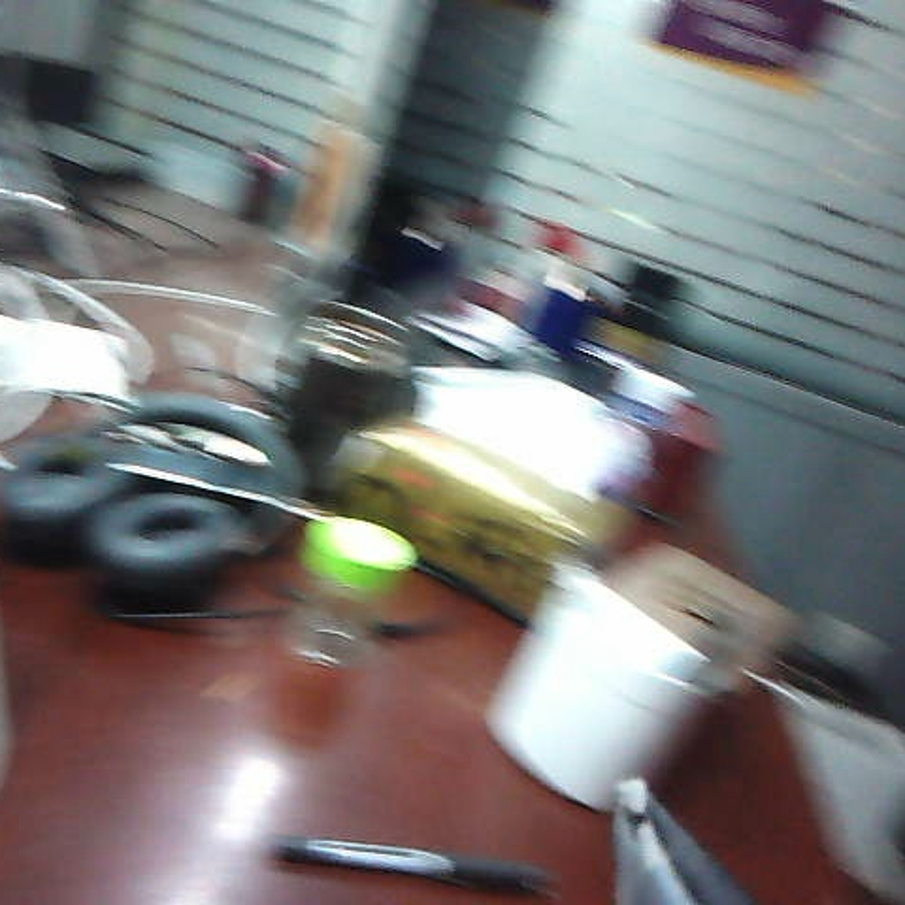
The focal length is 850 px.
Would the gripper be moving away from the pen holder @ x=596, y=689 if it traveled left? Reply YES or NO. YES
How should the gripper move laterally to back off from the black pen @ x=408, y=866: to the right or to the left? left
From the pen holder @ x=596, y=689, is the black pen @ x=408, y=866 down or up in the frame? down
